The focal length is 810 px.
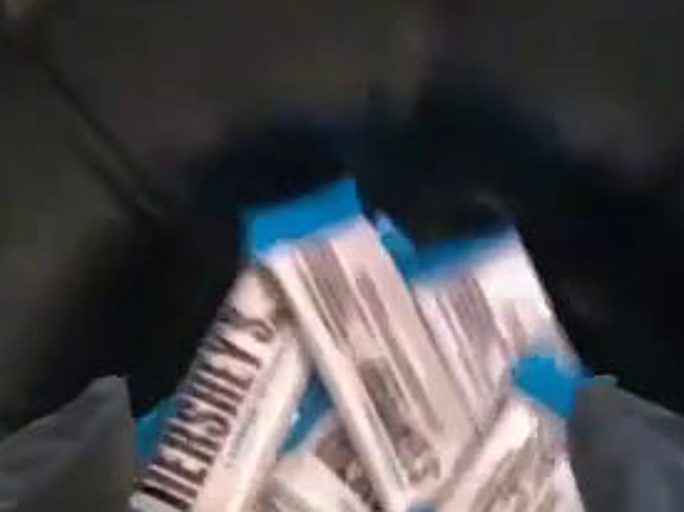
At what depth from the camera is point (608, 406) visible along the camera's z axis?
99 millimetres

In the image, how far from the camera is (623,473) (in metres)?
0.09

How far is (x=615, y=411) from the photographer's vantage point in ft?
0.32

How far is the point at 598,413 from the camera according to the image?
10.0 centimetres

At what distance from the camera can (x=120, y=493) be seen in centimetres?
9.5

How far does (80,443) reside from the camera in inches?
3.28

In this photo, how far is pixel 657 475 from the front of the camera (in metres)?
0.09
